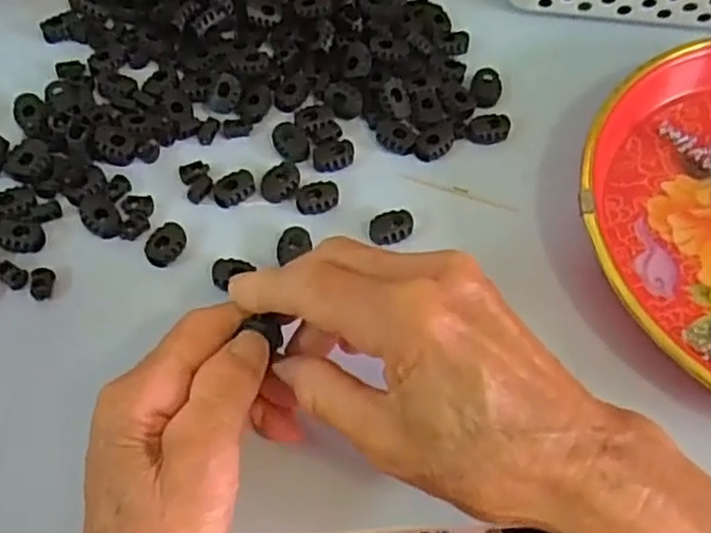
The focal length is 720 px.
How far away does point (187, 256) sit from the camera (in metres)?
0.346

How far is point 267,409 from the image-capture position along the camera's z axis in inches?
11.78

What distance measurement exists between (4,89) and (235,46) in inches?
5.03

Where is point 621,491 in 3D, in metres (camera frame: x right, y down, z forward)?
(0.078, 0.066, 0.215)

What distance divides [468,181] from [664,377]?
133 millimetres

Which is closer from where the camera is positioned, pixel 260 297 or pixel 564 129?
pixel 260 297

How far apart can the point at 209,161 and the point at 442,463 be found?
21.3 centimetres

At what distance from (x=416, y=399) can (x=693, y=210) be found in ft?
0.738

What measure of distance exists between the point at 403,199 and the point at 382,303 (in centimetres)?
15.4

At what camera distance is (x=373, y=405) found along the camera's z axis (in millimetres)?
242

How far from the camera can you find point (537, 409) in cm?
22.1

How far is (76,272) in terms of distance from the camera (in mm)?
339

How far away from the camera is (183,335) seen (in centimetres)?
26.9

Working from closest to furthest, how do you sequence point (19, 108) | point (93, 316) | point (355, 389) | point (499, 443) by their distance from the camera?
point (499, 443)
point (355, 389)
point (93, 316)
point (19, 108)

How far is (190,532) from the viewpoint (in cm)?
23.5

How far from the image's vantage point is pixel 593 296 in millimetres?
351

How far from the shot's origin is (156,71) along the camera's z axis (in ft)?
1.286

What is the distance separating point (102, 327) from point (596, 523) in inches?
9.10

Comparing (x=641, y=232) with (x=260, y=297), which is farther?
(x=641, y=232)

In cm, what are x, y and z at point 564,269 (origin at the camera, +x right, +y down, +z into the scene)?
(10.2, 0.2, 35.8)

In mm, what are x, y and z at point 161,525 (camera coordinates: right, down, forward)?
(-63, 85, 232)

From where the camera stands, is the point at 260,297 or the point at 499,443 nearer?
the point at 499,443

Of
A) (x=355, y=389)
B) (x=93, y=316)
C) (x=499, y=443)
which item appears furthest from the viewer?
(x=93, y=316)
